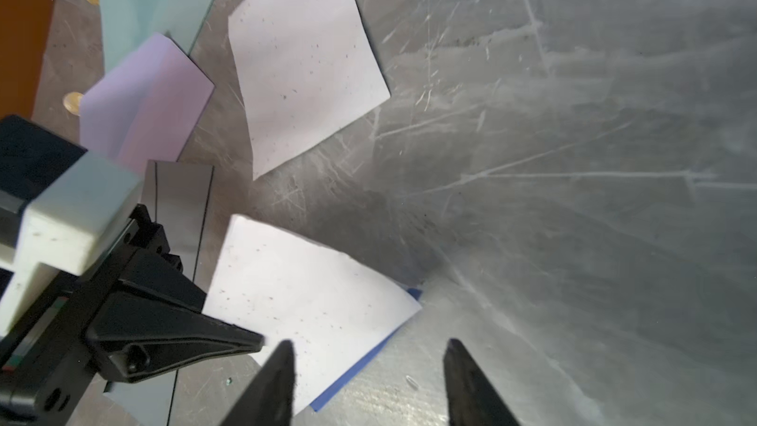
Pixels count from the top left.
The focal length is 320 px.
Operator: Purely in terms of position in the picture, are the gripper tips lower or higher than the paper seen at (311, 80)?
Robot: lower
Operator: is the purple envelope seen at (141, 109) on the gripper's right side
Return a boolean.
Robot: false
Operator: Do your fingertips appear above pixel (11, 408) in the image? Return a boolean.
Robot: true
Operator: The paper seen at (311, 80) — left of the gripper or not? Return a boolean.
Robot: true
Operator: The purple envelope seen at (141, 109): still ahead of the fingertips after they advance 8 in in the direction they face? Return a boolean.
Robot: true
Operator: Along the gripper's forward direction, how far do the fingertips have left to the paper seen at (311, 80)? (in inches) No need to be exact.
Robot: 7
